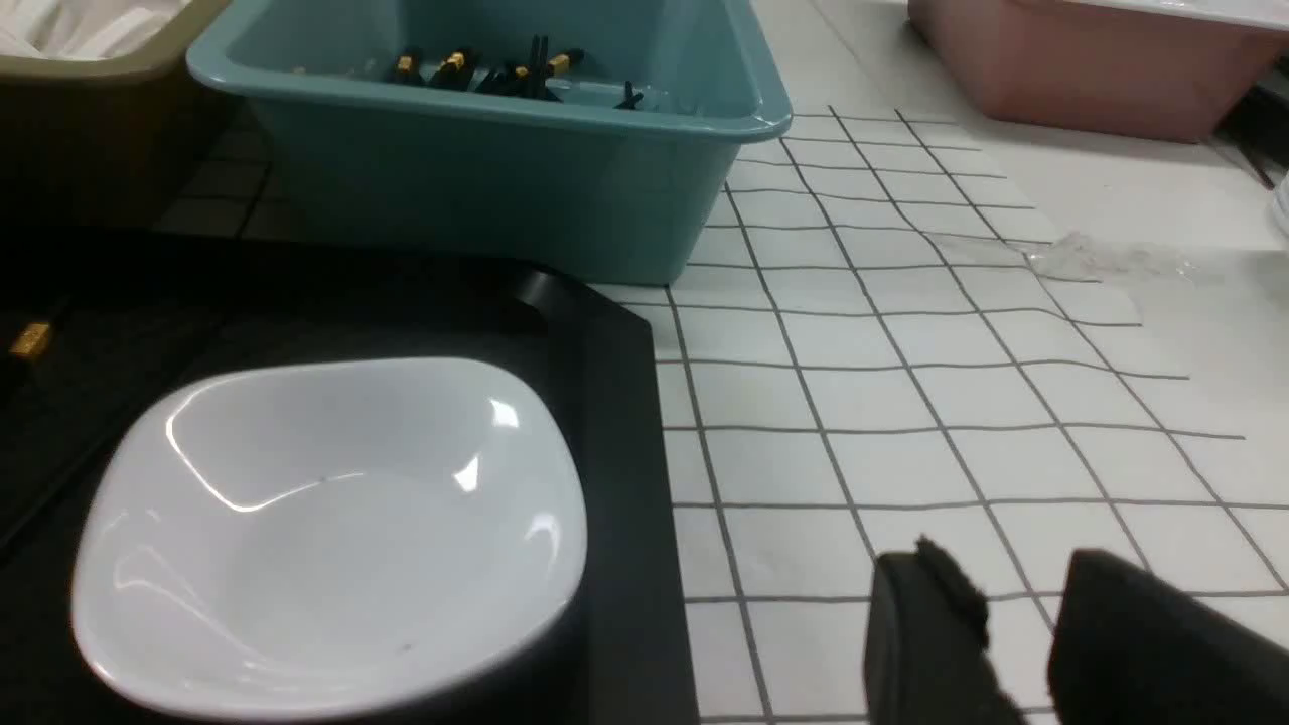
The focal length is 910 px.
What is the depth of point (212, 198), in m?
0.431
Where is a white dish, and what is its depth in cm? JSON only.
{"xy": [333, 555], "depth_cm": 26.7}
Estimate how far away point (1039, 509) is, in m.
0.321
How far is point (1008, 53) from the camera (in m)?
0.595
